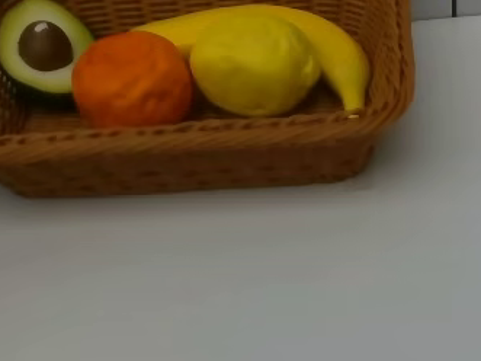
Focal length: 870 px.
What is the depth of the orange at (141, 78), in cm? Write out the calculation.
Physical size ≈ 7.2 cm
Endpoints: (72, 81), (190, 76)
Size in pixels = √((190 - 72)² + (81 - 76)²) = 118 px
Depth = focal length · physical size / size in pixels = 870 · 7.2 / 118 = 53.1 cm
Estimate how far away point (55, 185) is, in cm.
54.7
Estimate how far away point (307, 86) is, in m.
0.557
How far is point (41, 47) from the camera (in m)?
0.574
